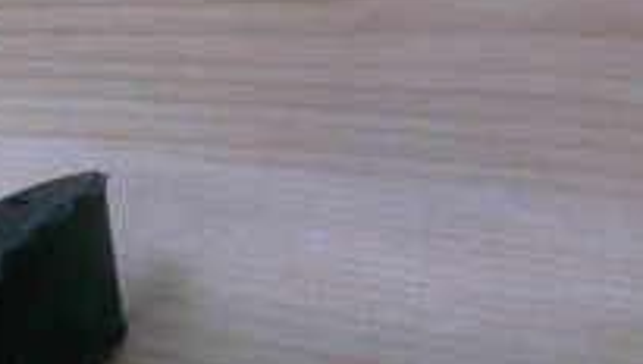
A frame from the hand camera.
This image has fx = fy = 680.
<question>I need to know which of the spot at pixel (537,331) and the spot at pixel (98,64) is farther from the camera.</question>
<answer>The spot at pixel (98,64).</answer>
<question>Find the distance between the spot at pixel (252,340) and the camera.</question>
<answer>9.8 centimeters.</answer>
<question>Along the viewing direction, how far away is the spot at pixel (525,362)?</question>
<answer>9.2 centimeters.</answer>
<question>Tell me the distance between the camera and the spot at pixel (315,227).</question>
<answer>10.4 centimeters.</answer>
